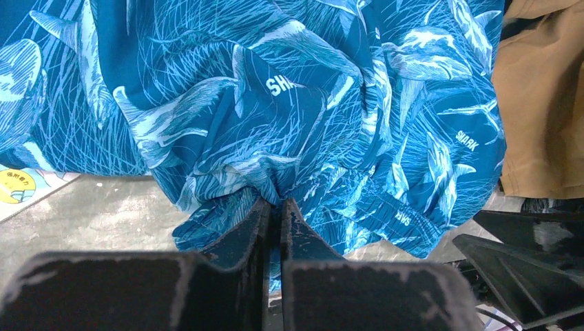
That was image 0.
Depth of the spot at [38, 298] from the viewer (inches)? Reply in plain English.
About 1.2 in.

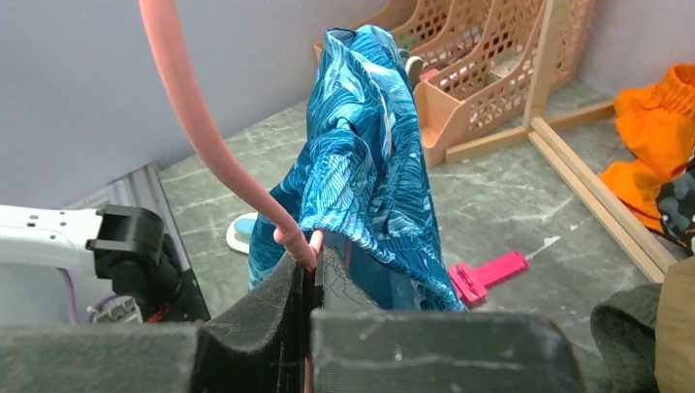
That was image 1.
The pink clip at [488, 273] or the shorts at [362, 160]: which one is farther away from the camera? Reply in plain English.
The pink clip is further away.

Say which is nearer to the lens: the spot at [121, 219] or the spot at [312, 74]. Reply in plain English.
The spot at [121, 219].

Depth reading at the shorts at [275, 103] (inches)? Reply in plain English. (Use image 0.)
6.5 in, roughly.

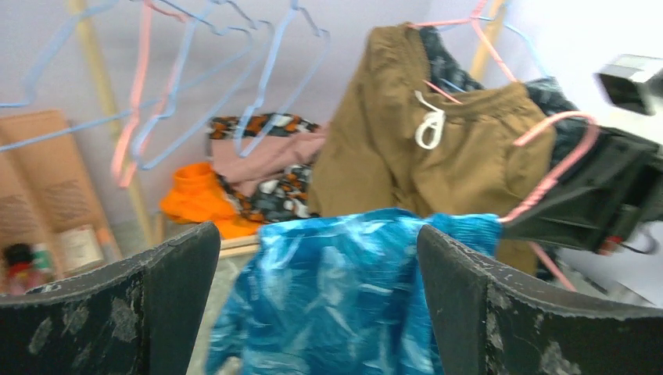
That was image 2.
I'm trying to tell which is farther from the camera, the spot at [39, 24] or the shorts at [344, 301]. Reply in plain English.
Farther: the spot at [39, 24]

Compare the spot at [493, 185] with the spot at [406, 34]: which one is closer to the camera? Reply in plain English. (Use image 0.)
The spot at [406, 34] is nearer the lens.

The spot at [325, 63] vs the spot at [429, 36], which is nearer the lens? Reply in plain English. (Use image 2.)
The spot at [429, 36] is in front.

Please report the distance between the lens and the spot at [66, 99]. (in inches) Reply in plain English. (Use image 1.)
It's 24.8 in away.

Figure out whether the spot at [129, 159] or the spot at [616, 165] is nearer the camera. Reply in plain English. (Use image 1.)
Pretty sure it's the spot at [616, 165].

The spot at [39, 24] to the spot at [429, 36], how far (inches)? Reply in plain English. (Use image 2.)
The distance is about 25.0 in.

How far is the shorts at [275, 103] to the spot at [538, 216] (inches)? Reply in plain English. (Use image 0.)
Roughly 10.1 in.

